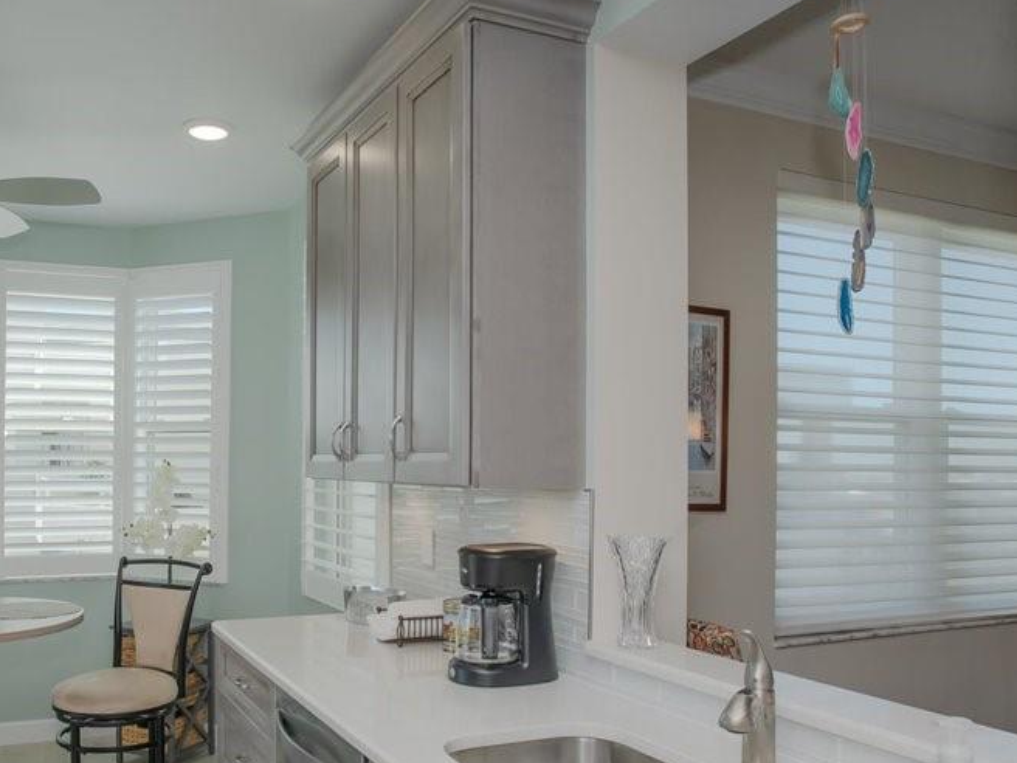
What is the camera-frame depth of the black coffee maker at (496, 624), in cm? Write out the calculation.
Opposite edges: (503, 542), (503, 687)
Actual size across the view ≈ 34.8 cm
Size in pixels = 687 − 542 = 145 px
Focal length ≈ 910 px
Depth = focal length × actual size ÷ size in pixels = 910 × 34.8 ÷ 145 = 218.4 cm
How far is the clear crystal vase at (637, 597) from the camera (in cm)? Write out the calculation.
Opposite edges: (638, 535), (632, 647)
Actual size across the view ≈ 26.0 cm
Size in pixels = √((638 − 632)² + (647 − 535)²) = 112 px
Depth = focal length × actual size ÷ size in pixels = 910 × 26.0 ÷ 112 = 211.2 cm
